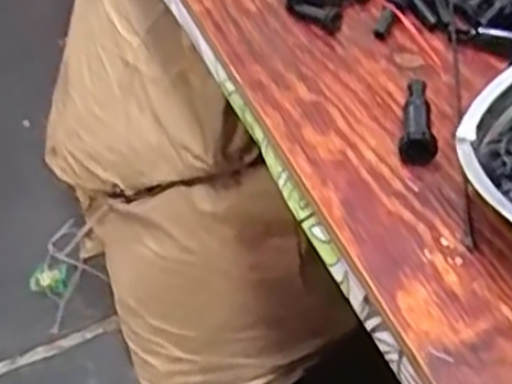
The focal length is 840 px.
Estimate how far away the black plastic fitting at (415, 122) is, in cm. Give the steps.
Edges: (418, 79), (417, 166)
Physical size ≈ 5.7 cm
Size in the image = sqrt((418 - 417)^2 + (166 - 79)^2) = 87 px
Distance from the camera = focal length * physical size / size in the image = 840 * 5.7 / 87 = 55.0 cm
